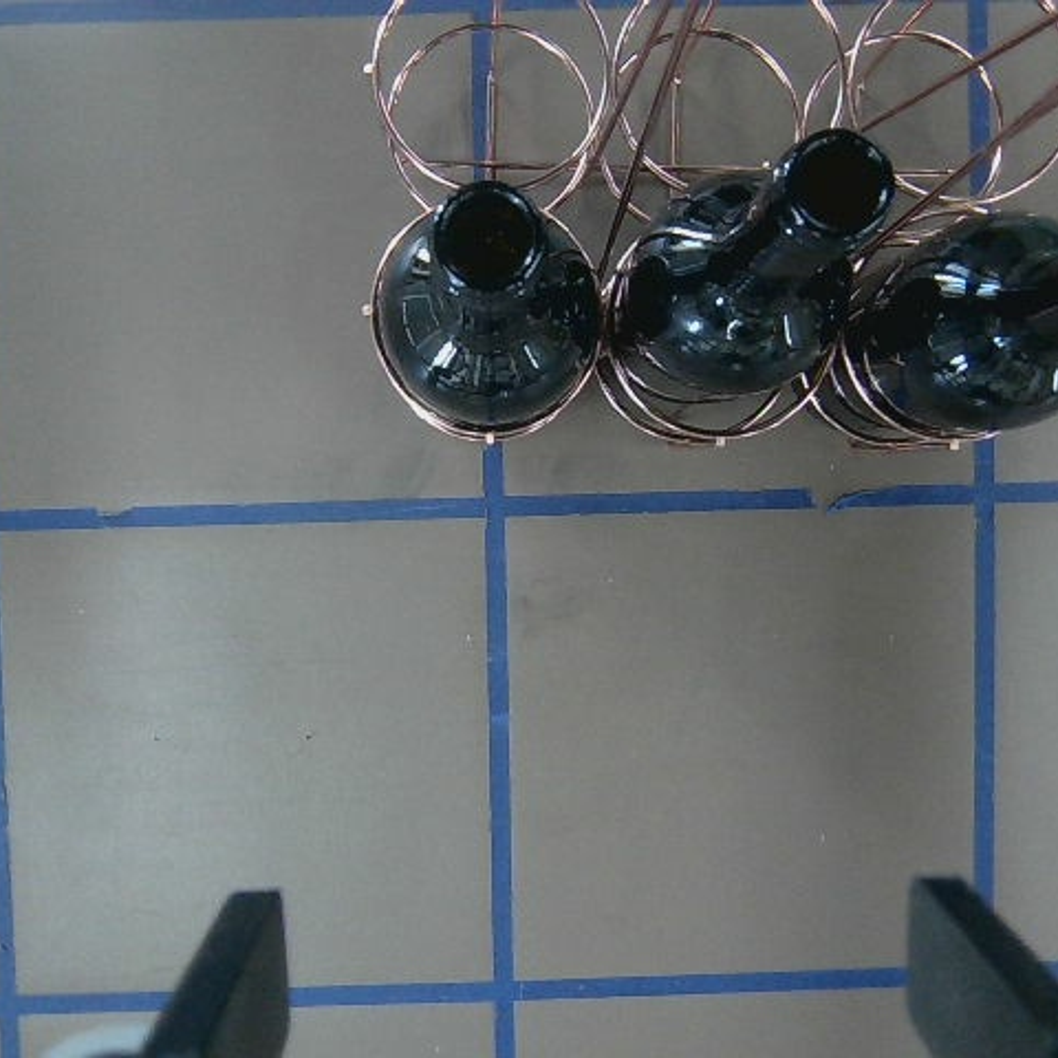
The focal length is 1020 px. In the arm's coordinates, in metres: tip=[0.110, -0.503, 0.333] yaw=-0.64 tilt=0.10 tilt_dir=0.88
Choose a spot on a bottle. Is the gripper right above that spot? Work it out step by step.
Bottle: pixel (488, 307)
Spot straight below the gripper: (539, 651)
Offset right in the image ≈ -0.016 m
Offset up in the image ≈ 0.112 m
Image right, in the arm's axes = (cos(yaw), sin(yaw)) = (cos(-0.64), sin(-0.64)) = (0.802, -0.597)
Image up, in the arm's axes = (-sin(yaw), cos(yaw)) = (0.597, 0.802)
Move = offset right · image right + offset up · image up = -0.016 · (0.802, -0.597) + 0.112 · (0.597, 0.802) = (0.054, 0.099) m
Target = tip + move = (0.110, -0.503) + (0.054, 0.099) = (0.164, -0.404) m
Length of the move = √(0.054² + 0.099²) = 0.113 m
Lined up (within 0.02 m)? 0.113 ≥ 0.02, so no
